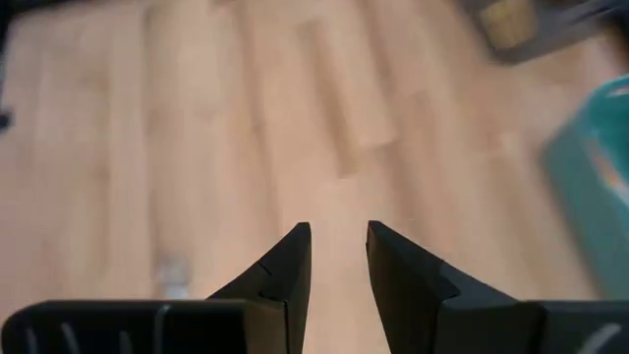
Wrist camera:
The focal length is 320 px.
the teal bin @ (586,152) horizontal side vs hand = Right
